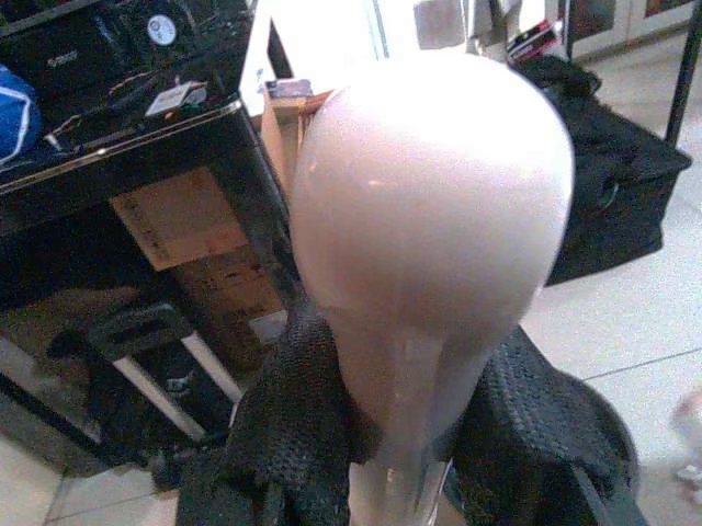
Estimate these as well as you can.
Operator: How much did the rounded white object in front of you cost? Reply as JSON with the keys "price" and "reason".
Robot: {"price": null, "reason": "The photo doesn't show what it cost, so I can't tell."}
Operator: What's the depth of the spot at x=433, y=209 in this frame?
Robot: 5 centimeters.
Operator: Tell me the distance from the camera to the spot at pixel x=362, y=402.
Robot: 6 centimeters.
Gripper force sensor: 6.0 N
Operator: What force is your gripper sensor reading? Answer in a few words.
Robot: 6.0 N
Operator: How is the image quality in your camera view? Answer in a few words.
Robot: Grainy and somewhat blurry
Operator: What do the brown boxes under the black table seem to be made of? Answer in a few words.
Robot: Cardboard
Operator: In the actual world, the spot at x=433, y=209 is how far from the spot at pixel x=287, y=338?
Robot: 3 centimeters.
